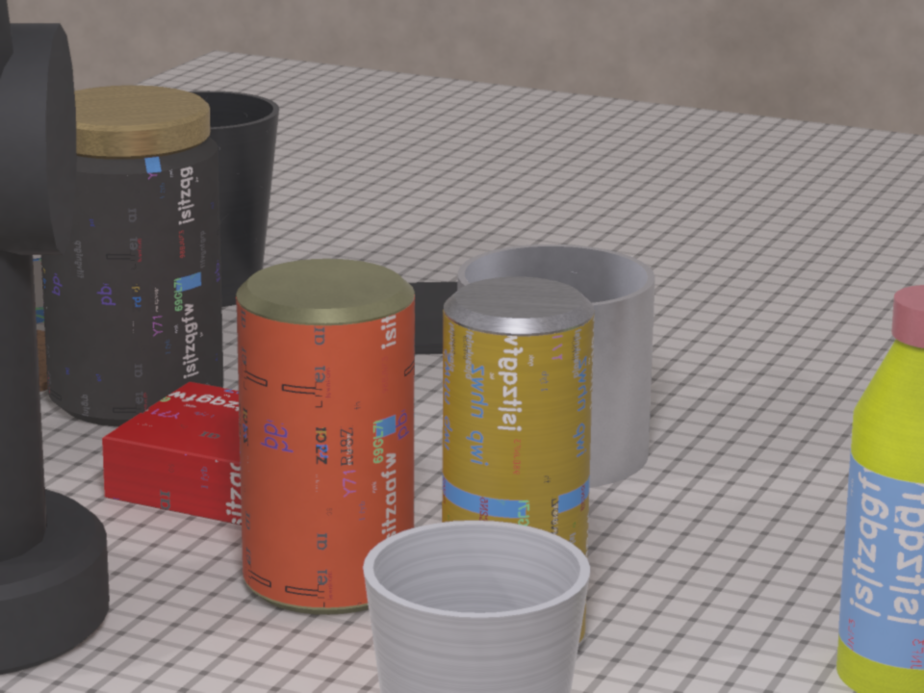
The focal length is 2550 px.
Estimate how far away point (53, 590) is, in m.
0.909
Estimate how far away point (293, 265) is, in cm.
96.3
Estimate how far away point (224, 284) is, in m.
1.280
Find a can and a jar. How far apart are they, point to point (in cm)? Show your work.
Can: pixel (323, 427), depth ≈ 92.8 cm
Jar: pixel (137, 257), depth ≈ 110.0 cm
Offset in the image plane ≈ 11.3 cm
Depth offset = 110.0 - 92.8 = 17.2 cm
Total distance = √(offset in the image plane² + depth offset²) = √(11.3² + 17.2²) = 20.6 cm
